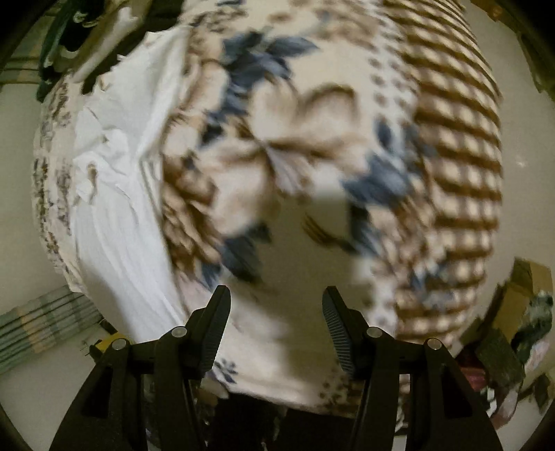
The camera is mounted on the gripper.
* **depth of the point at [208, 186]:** 8.0 inches
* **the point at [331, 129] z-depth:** 6.1 inches
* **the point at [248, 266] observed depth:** 8.3 inches
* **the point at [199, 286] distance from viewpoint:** 9.4 inches
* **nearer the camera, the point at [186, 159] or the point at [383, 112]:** The point at [383, 112]
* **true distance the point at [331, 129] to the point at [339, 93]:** 1.4 inches
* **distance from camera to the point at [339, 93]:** 5.6 inches
